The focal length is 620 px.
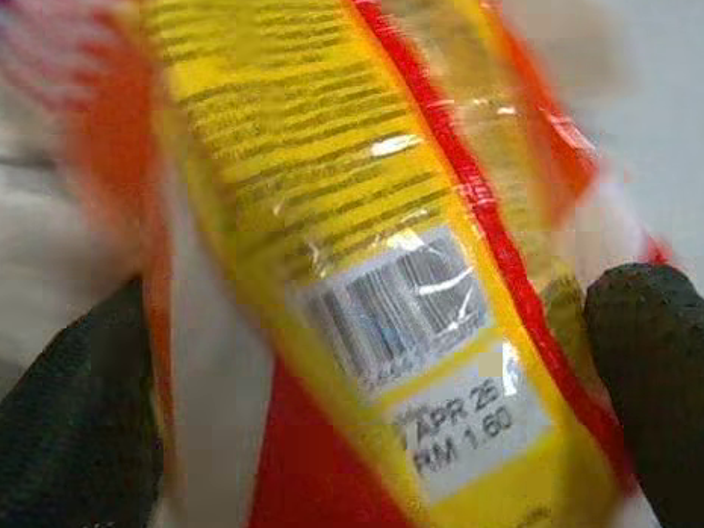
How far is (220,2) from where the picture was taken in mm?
87

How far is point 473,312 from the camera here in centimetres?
8.2

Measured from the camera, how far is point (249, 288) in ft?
0.24

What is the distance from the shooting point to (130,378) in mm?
76

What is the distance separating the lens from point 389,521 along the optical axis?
7.2cm

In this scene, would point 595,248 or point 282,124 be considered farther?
point 595,248

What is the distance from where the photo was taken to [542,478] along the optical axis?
8.2cm

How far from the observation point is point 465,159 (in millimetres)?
96

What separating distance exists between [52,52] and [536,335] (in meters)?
0.09

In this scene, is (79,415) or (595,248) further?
(595,248)

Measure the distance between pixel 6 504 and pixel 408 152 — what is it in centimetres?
6.4

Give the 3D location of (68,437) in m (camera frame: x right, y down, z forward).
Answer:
(-0.029, 0.018, 0.062)

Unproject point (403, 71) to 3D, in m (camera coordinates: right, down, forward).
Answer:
(0.008, -0.030, 0.097)

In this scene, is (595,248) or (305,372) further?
(595,248)

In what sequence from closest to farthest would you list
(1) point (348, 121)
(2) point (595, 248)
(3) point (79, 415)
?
1. (3) point (79, 415)
2. (1) point (348, 121)
3. (2) point (595, 248)

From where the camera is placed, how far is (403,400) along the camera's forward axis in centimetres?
7.5

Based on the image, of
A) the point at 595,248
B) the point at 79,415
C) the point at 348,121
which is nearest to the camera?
the point at 79,415

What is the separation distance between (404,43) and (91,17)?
5.0 centimetres

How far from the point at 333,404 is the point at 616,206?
0.263 ft

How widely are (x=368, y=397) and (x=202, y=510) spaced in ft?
0.09

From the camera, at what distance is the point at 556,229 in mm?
106

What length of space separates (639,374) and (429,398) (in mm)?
31

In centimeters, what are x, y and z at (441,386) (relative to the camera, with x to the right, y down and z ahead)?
(1.1, 1.5, 7.7)
